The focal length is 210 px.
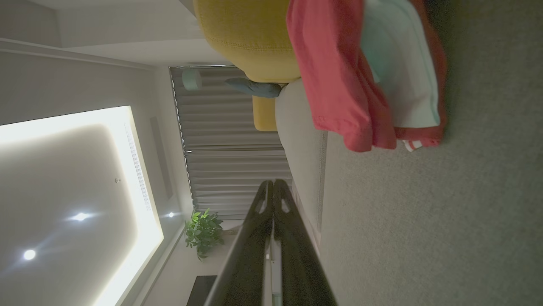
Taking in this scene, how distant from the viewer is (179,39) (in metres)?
1.631

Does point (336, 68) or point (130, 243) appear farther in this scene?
point (130, 243)

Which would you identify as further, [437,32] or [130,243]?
[130,243]

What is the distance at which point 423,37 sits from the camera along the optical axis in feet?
0.391

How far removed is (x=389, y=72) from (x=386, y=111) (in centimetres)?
3.1

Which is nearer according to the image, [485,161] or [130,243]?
[485,161]

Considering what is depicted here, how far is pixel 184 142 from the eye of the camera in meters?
3.942

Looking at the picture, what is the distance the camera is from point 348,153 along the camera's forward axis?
288mm

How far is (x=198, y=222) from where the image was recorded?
3.686m

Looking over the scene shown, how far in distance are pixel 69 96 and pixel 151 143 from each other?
1509 millimetres

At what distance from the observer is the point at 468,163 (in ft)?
0.408

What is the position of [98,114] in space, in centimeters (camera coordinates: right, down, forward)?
(-200.5, -63.2, 235.7)

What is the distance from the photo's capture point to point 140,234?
3148mm

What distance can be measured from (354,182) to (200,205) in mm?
4512

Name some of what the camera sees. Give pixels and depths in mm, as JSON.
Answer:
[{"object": "leafy plant", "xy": [204, 231], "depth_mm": 3579}, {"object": "ceiling panel", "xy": [76, 204], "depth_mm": 2129}]

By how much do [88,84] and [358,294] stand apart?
3042 mm

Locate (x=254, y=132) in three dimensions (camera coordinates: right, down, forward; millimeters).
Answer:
(-323, -685, 3884)

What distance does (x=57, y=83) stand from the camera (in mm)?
1828
